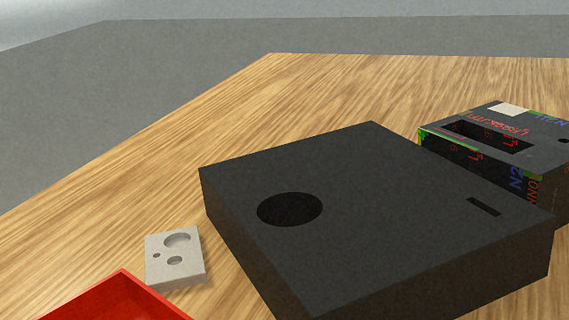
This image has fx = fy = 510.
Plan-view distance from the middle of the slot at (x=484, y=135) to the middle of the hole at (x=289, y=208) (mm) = 172
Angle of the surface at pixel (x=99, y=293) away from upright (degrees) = 0
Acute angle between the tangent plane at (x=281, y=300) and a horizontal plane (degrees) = 90
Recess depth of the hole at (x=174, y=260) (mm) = 5
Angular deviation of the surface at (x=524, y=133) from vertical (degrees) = 90
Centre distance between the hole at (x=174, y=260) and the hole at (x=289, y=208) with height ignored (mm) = 87
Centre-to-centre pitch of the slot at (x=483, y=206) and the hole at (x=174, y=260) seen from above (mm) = 213
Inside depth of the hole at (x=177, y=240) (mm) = 5
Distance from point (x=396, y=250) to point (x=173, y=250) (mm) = 172
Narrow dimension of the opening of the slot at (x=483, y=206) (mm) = 6
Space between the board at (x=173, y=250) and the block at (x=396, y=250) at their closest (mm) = 14
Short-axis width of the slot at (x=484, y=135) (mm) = 25
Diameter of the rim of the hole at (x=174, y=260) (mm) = 11
